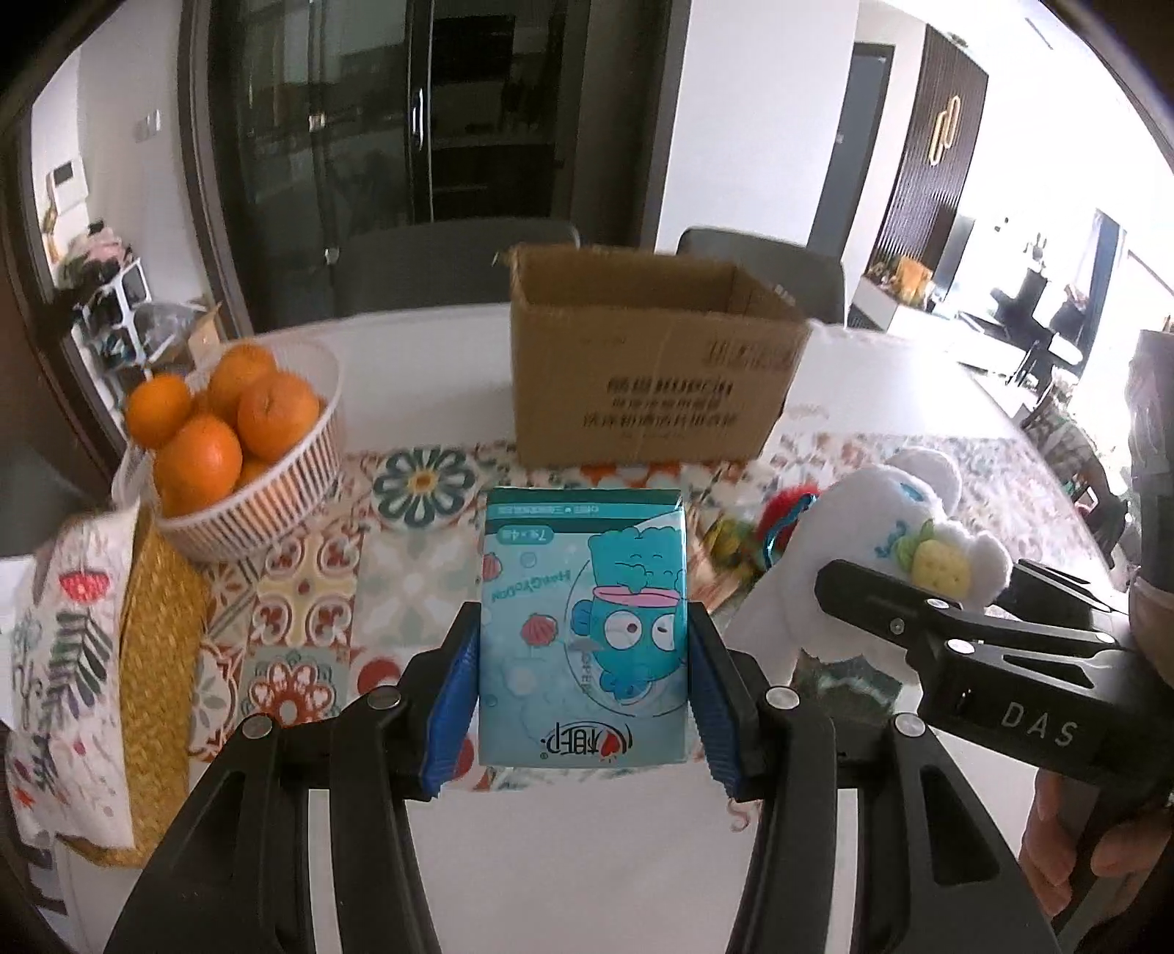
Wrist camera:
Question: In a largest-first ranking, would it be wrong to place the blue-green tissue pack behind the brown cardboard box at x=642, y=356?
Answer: no

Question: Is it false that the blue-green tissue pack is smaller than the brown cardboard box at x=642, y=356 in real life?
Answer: no

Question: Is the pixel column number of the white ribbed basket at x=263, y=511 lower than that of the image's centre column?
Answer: yes

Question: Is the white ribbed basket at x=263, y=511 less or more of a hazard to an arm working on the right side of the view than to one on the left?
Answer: less

